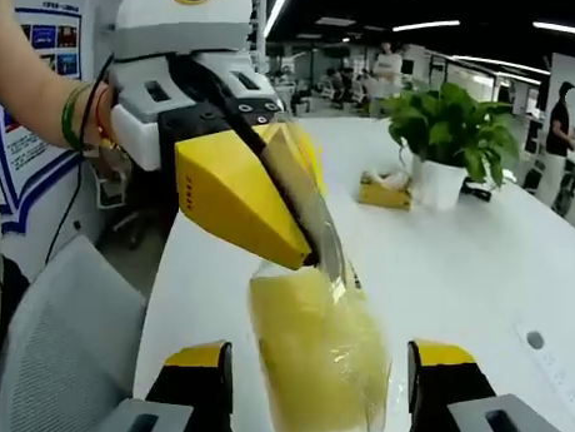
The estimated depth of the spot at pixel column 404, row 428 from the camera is 20.0 cm.
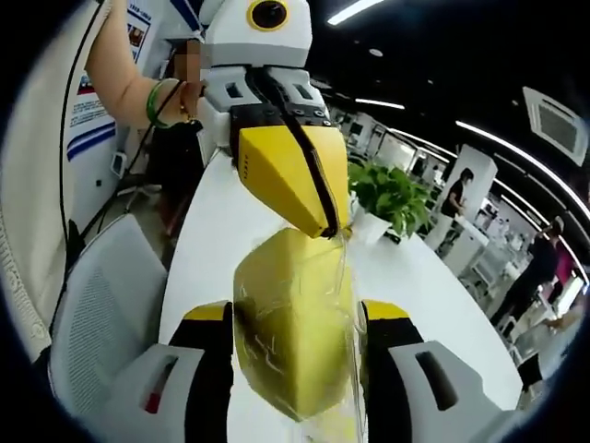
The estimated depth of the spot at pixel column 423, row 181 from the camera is 445.9 cm.
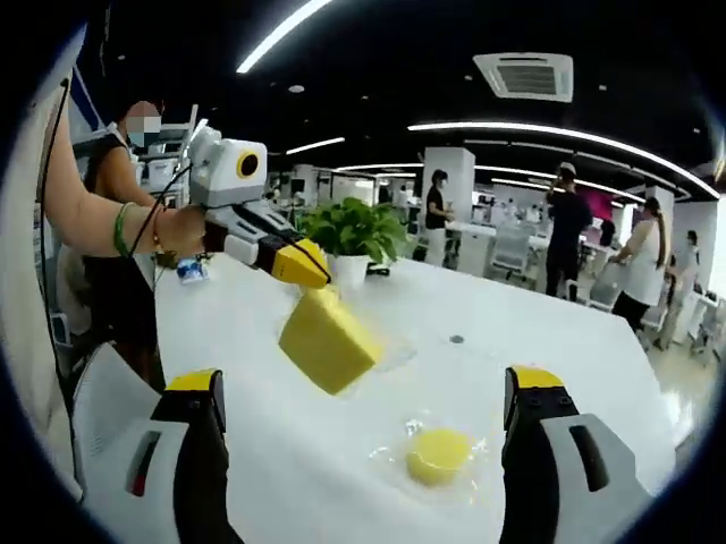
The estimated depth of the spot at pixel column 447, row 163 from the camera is 494.5 cm.
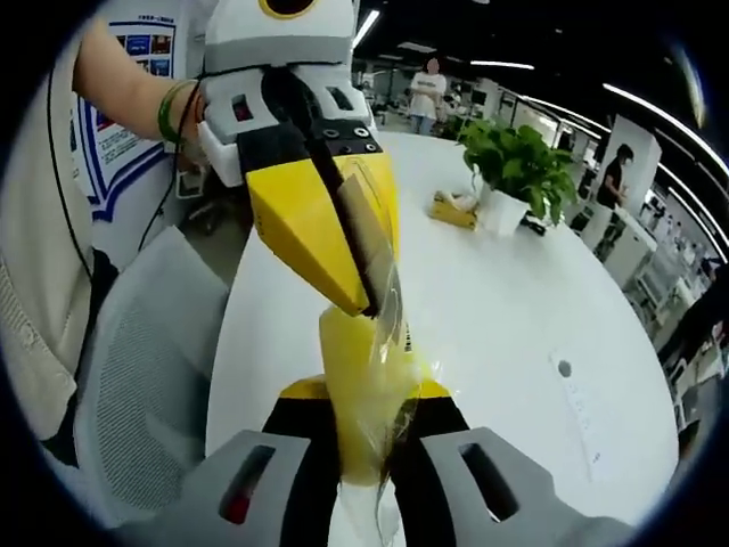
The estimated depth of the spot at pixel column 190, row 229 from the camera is 178.3 cm.
